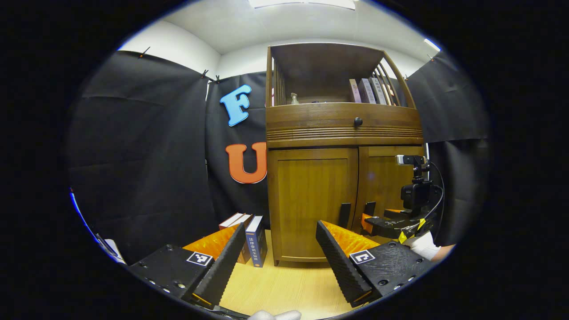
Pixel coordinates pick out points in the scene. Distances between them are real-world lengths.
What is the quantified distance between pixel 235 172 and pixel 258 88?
68.2 cm

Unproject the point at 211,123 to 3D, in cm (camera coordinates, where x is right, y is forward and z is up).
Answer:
(-50.5, 89.9, 31.8)

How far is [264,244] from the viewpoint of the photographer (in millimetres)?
557

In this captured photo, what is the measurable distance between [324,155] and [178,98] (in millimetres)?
931

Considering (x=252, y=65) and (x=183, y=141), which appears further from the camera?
(x=252, y=65)

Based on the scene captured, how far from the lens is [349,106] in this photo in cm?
35.6

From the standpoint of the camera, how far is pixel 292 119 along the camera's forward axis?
390 mm

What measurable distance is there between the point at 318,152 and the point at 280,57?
557mm

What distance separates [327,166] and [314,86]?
61.0cm

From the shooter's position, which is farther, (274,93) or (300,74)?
(300,74)

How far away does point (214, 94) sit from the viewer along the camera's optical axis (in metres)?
0.907

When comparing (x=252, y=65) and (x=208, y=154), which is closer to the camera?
(x=208, y=154)

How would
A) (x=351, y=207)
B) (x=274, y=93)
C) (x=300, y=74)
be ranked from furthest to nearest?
(x=300, y=74)
(x=274, y=93)
(x=351, y=207)

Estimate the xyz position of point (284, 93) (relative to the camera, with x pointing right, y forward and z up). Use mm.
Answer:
(14, 684, 423)

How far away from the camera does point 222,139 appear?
2.986ft

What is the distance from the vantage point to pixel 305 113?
0.383 meters

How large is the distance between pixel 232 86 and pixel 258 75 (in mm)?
213

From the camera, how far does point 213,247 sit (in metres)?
0.084

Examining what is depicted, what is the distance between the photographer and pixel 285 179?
0.406 metres

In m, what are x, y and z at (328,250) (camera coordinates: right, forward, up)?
(0.041, 0.098, -0.089)

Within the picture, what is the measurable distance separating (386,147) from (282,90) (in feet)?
1.839

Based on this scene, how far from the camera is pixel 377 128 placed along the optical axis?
34.1 centimetres

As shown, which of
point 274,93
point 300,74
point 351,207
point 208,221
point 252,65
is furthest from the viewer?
point 252,65
